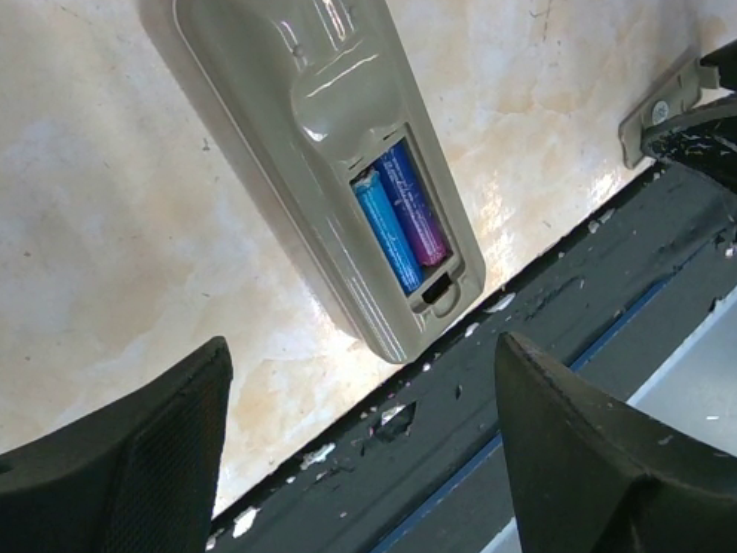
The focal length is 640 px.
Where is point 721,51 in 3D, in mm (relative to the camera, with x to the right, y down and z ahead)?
(154, -98, 276)

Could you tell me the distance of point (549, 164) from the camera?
24.6 centimetres

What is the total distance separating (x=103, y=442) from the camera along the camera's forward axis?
8.5 cm

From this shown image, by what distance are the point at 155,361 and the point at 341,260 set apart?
0.058 m

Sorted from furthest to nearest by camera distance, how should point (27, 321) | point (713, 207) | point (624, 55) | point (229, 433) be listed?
point (713, 207) → point (624, 55) → point (229, 433) → point (27, 321)

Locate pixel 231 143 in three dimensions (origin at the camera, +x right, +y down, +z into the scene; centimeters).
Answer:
(-3.6, -3.5, 16.6)

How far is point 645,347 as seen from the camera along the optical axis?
33.5cm

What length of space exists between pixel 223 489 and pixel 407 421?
75 mm

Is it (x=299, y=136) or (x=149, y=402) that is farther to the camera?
(x=299, y=136)

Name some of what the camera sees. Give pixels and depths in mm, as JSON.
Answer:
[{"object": "remote control", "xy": [308, 43], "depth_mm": 147}]

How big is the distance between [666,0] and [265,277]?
0.201 meters

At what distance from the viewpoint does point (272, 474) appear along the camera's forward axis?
0.217 metres

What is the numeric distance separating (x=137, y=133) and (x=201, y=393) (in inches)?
2.75

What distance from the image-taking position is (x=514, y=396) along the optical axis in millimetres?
129

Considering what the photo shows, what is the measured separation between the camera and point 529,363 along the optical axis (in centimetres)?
12.2

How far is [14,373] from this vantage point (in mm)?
153

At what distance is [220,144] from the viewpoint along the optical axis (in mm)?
165

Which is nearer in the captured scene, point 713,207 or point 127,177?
point 127,177
